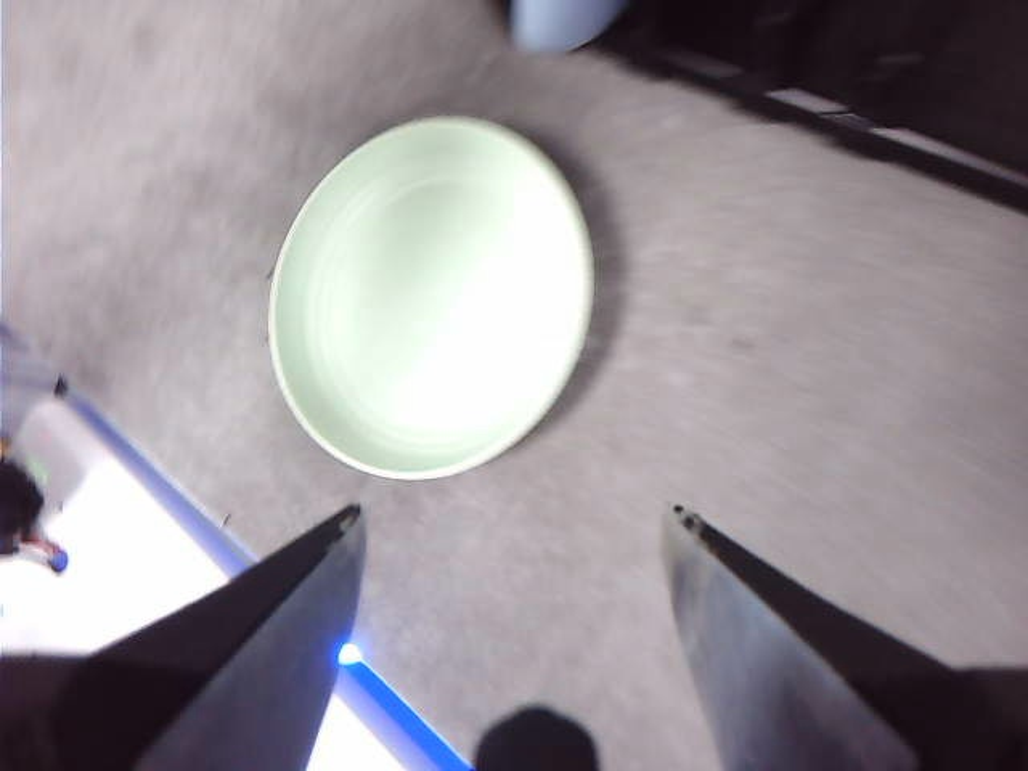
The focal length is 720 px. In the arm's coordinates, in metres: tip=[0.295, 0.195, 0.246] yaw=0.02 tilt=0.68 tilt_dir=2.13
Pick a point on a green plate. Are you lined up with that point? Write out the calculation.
Green plate: pixel (431, 293)
Spot straight below the gripper: (709, 529)
Error right in the image ≈ -0.150 m
Error up in the image ≈ 0.133 m
Image right, in the arm's axes = (cos(yaw), sin(yaw)) = (cos(0.02), sin(0.02)) = (1.000, 0.020)
Image up, in the arm's axes = (-sin(yaw), cos(yaw)) = (-0.020, 1.000)
Move = error right · image right + error up · image up = -0.150 · (1.000, 0.020) + 0.133 · (-0.020, 1.000) = (-0.153, 0.130) m
Target = tip + move = (0.295, 0.195) + (-0.153, 0.130) = (0.142, 0.325) m
Distance to move = √((-0.153)² + 0.130²) = 0.201 m
Lined up (within 0.02 m)? 0.201 ≥ 0.02, so no
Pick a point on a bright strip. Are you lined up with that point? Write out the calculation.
Bright strip: pixel (146, 548)
Spot straight below the gripper: (709, 529)
Error right in the image ≈ -0.364 m
Error up in the image ≈ -0.015 m
Image right, in the arm's axes = (cos(yaw), sin(yaw)) = (cos(0.02), sin(0.02)) = (1.000, 0.020)
Image up, in the arm's axes = (-sin(yaw), cos(yaw)) = (-0.020, 1.000)
Move = error right · image right + error up · image up = -0.364 · (1.000, 0.020) + (-0.015) · (-0.020, 1.000) = (-0.364, -0.022) m
Target = tip + move = (0.295, 0.195) + (-0.364, -0.022) = (-0.069, 0.173) m
Distance to move = √((-0.364)² + (-0.022)²) = 0.365 m
Lined up (within 0.02 m)? 0.365 ≥ 0.02, so no
